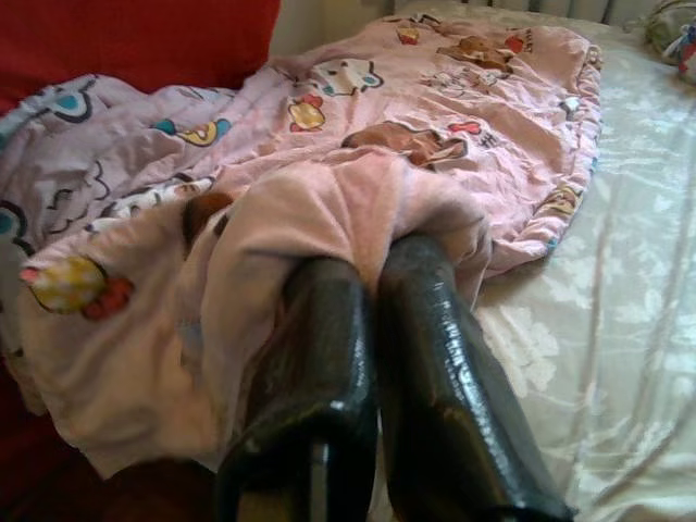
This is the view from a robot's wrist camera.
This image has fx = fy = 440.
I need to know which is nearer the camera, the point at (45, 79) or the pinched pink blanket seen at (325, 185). The pinched pink blanket seen at (325, 185).
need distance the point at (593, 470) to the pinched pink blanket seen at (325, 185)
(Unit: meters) About 0.407m.
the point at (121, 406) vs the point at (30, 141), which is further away The point at (30, 141).
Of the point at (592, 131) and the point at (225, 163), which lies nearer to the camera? The point at (225, 163).
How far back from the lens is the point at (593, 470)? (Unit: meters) About 0.373m.
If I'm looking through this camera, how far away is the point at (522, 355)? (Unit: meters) About 0.451m.
